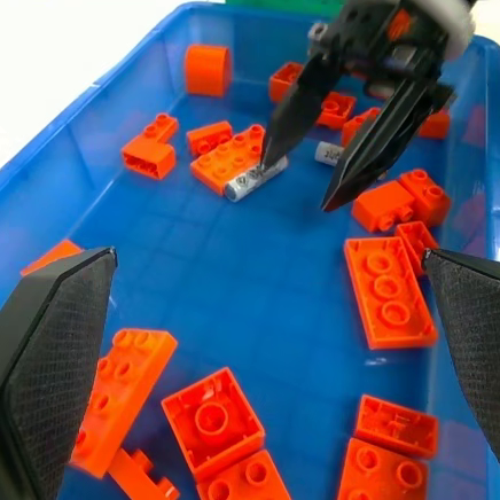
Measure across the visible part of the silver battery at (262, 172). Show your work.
Actual size: about 4.7 cm
Endpoints: (225, 195), (287, 158)
Size in the image = sqrt((287 - 225)^2 + (195 - 158)^2) = 72 px
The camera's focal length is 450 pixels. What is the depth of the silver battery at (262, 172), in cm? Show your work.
Depth = focal length * actual size / size in the image = 450 * 4.7 / 72 = 29.4 cm
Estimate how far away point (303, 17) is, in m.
0.324
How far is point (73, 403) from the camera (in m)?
0.077
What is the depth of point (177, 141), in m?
0.319
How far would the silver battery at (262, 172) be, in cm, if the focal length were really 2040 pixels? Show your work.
Depth = focal length * actual size / size in the image = 2040 * 4.7 / 72 = 133.2 cm
